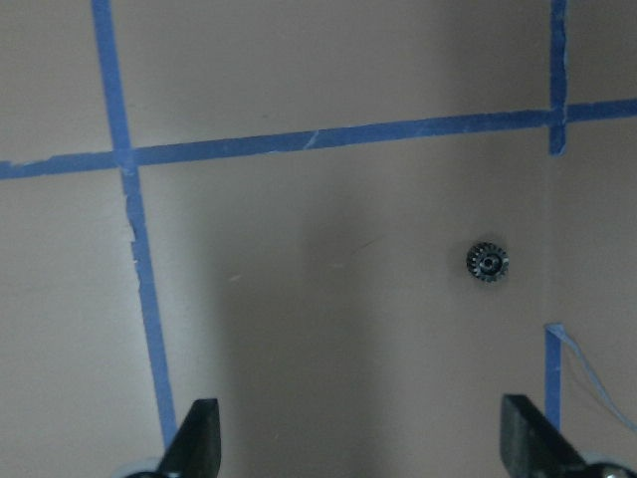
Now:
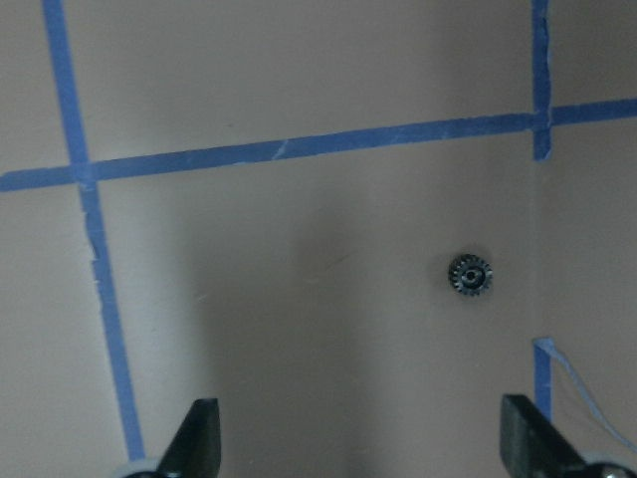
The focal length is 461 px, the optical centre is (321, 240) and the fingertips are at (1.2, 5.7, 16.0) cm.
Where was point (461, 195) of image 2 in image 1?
[480, 186]
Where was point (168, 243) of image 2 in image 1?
[203, 227]
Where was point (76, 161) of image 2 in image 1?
[118, 147]
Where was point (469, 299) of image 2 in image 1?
[486, 285]
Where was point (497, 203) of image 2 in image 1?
[513, 195]
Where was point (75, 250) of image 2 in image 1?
[116, 231]
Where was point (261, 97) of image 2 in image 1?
[294, 90]
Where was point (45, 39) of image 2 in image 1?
[93, 31]
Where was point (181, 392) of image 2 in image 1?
[212, 369]
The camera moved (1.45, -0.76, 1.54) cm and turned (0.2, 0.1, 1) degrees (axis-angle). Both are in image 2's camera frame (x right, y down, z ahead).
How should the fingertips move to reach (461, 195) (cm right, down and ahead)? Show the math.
Match in image 1: (480, 186)
Lens distortion: small
Without the rotation = (480, 186) rotated by (-0.2, -0.1, -1) degrees = (478, 185)
Shift in x = 478 − 461 = 17 px
Pixels from centre = 478 − 321 = 157 px
Depth = (focal length × move right − pixels from centre × move ahead) / shift = (461 × 1.45 − 157 × 1.54) / 17 = (668.45 − 241.78) / 17 = 426.67 / 17 = 25.1 cm
Right of the camera = (x − centre x) × depth / focal length = (461 − 321) × 25.1 / 461 = 7.6 cm
Down from the camera = (y − centre y) × depth / focal length = (195 − 240) × 25.1 / 461 = -2.5 cm
From the fingertips = (right, down, depth) − fingertips = (7.6, -2.5, 25.1) − (1.2, 5.7, 16.0) = (6.4, -8.2, 9.1) cm
Between the fingers? no
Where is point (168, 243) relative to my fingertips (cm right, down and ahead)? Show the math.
Match in image 1: (203, 227)
Lens distortion: small
Without the rotation = (203, 227) rotated by (-0.2, -0.1, -1) degrees = (202, 231)
Shift in x = 202 − 168 = 34 px
Pixels from centre = 202 − 321 = -119 px
Depth = (focal length × move right − pixels from centre × move ahead) / shift = (461 × 1.45 − (-119) × 1.54) / 34 = (668.45 − (-183.26)) / 34 = 851.71 / 34 = 25.1 cm
Right of the camera = (x − centre x) × depth / focal length = (168 − 321) × 25.1 / 461 = -8.3 cm
Down from the camera = (y − centre y) × depth / focal length = (243 − 240) × 25.1 / 461 = 0.2 cm
From the fingertips = (right, down, depth) − fingertips = (-8.3, 0.2, 25.1) − (1.2, 5.7, 16.0) = (-9.5, -5.5, 9.1) cm
Between the fingers? no
